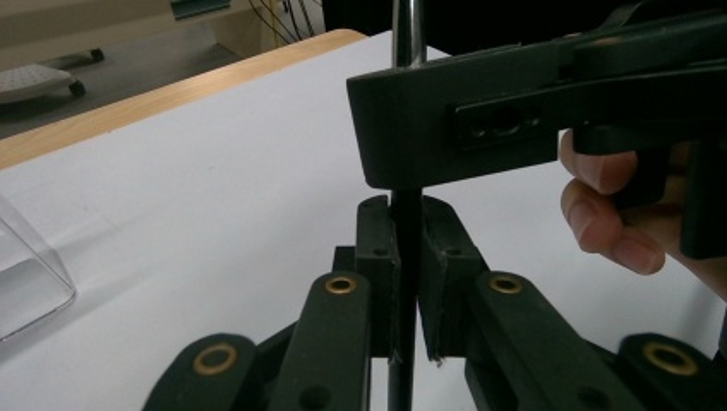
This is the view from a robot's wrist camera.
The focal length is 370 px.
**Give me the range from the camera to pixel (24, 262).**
~240 millimetres.

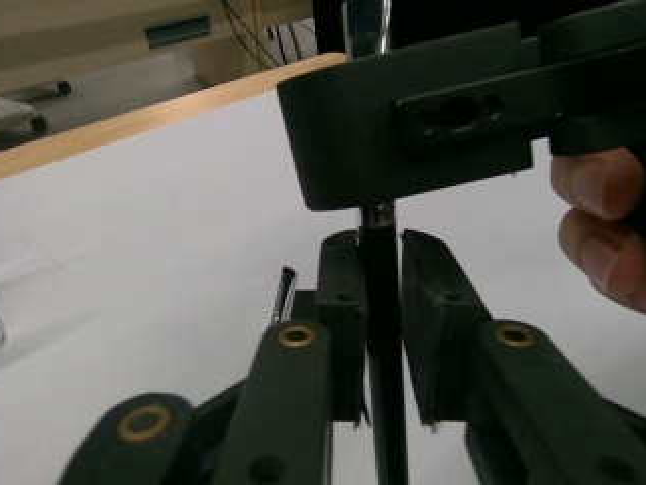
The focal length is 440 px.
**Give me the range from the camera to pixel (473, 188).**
~343 millimetres.

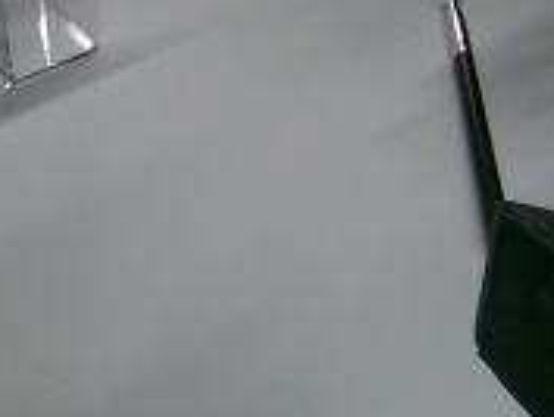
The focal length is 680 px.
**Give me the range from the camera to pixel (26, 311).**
~188 millimetres.

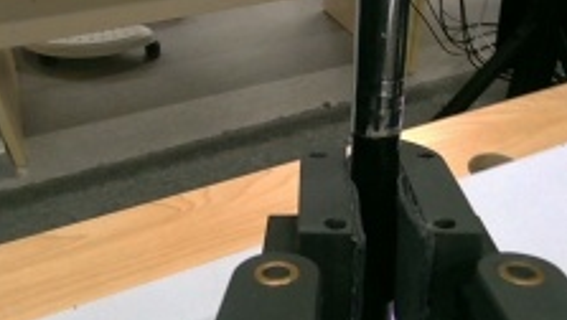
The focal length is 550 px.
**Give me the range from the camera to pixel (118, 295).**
~348 millimetres.

